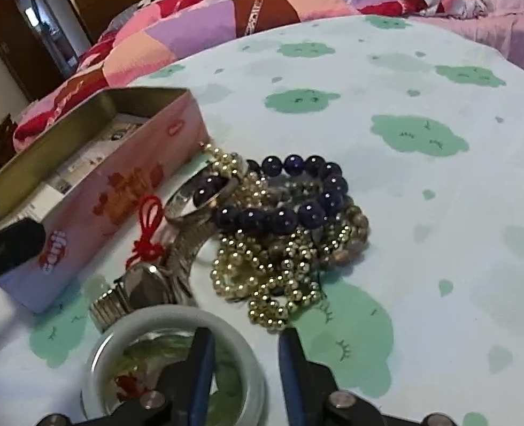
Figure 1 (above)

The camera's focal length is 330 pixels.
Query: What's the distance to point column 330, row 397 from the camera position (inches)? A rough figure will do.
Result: 3 in.
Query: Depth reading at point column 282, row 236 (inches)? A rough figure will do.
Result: 6 in.
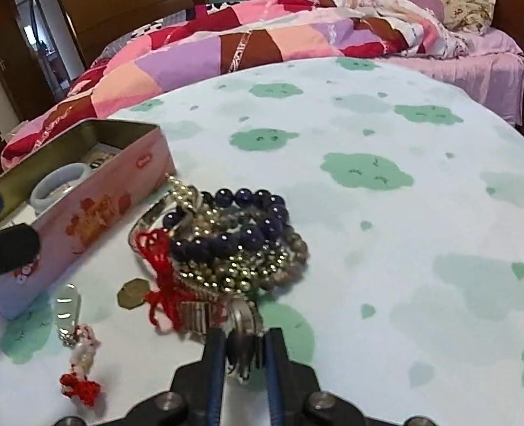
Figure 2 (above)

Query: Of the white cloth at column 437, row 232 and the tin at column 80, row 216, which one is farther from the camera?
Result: The tin.
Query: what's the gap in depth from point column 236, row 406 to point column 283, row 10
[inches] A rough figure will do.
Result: 39 in.
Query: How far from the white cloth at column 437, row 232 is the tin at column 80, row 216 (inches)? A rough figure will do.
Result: 10 in.
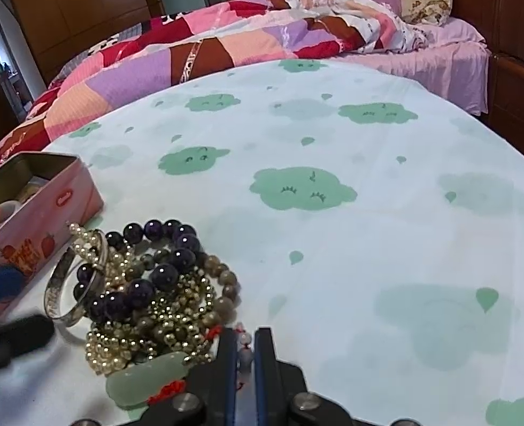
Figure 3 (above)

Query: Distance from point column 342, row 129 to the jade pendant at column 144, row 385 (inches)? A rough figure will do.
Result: 9 in.
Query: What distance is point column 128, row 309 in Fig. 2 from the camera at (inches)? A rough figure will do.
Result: 7 in.
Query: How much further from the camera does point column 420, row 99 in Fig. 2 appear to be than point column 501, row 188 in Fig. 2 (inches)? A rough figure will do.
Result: 5 in.
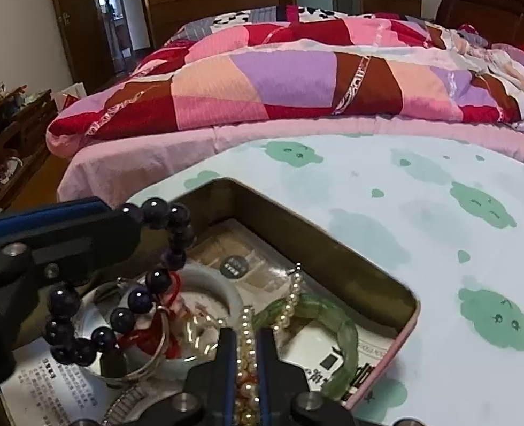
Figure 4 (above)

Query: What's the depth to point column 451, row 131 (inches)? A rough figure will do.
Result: 29 in.
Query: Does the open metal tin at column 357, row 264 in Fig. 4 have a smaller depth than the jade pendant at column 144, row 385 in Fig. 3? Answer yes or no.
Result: No.
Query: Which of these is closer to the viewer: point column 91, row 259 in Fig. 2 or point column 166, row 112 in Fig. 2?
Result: Point column 91, row 259 in Fig. 2.
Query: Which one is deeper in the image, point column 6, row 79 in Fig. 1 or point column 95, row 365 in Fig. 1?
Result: Point column 6, row 79 in Fig. 1.
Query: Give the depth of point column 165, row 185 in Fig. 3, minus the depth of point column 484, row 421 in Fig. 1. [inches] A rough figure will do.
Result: 7 in.
